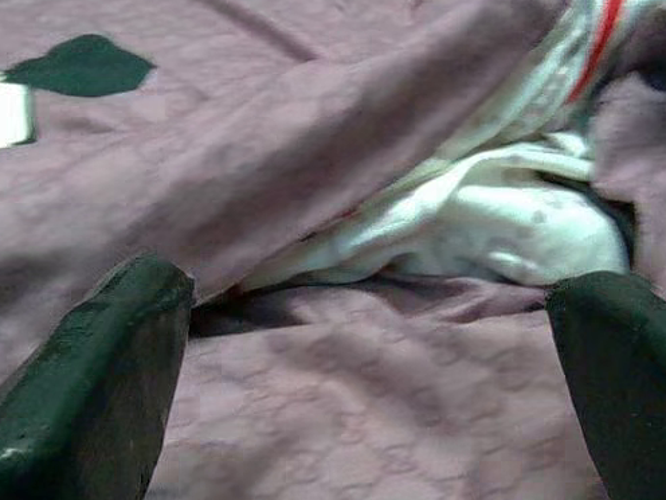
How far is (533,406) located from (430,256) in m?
0.088

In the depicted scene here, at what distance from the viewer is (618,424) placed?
7.9 centimetres

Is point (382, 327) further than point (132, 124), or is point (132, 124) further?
point (132, 124)

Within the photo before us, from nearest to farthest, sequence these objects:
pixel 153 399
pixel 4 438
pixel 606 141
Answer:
1. pixel 4 438
2. pixel 153 399
3. pixel 606 141

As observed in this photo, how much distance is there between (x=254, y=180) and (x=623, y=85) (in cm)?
16.3

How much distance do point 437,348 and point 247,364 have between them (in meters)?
0.056

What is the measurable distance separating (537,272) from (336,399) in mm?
103

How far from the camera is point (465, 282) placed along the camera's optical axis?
0.209 meters

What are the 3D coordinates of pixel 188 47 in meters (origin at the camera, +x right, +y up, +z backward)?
(-0.102, 0.142, -0.388)

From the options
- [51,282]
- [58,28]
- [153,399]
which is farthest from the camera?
[58,28]

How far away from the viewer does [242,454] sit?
0.444ft

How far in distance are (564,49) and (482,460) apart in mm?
172

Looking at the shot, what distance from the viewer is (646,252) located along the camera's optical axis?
18.7 centimetres

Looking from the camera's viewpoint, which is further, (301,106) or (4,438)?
(301,106)

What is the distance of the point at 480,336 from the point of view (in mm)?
141

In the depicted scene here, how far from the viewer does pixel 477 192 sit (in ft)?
0.654

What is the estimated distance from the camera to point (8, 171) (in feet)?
0.534

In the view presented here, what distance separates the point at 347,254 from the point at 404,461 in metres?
0.080

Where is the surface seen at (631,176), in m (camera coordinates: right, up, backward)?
(0.115, 0.028, -0.214)

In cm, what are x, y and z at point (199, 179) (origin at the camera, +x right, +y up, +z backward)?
(-3.8, 2.0, -15.6)

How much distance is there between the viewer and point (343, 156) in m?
0.175

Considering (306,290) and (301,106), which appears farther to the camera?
(306,290)

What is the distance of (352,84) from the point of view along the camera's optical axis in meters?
0.175
